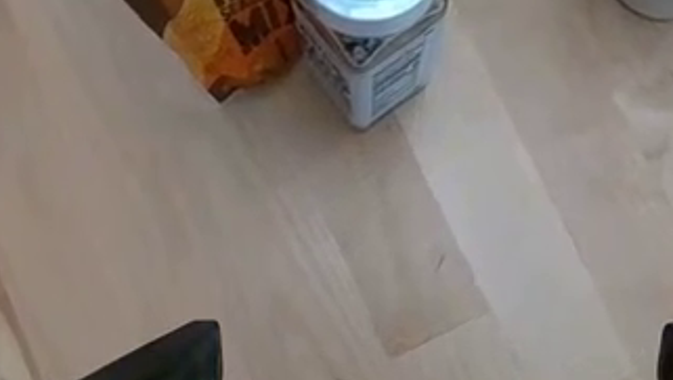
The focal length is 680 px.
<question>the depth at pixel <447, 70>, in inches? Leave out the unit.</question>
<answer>12.1</answer>
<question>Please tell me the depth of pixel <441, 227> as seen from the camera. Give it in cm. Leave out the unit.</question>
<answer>29.5</answer>
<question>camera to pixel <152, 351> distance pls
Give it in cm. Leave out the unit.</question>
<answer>9.1</answer>
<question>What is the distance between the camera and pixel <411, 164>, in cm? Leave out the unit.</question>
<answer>30.2</answer>
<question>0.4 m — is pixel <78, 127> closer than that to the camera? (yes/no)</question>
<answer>yes</answer>
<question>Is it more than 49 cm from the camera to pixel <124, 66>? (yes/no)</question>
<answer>no</answer>
